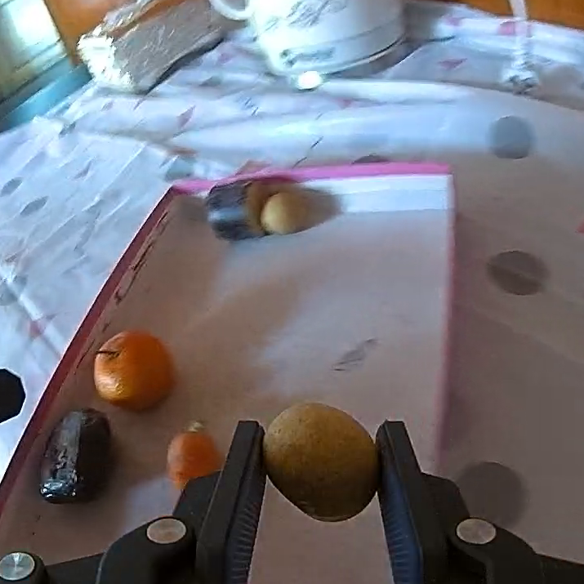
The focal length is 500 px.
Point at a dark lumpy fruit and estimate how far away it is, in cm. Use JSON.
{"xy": [78, 452], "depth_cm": 19.6}
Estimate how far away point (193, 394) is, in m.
0.240
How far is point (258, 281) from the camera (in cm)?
28.2
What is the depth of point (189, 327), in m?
0.271
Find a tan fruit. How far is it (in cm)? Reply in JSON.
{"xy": [323, 459], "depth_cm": 10.0}
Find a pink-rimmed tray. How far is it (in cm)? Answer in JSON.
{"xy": [336, 311], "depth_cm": 25.4}
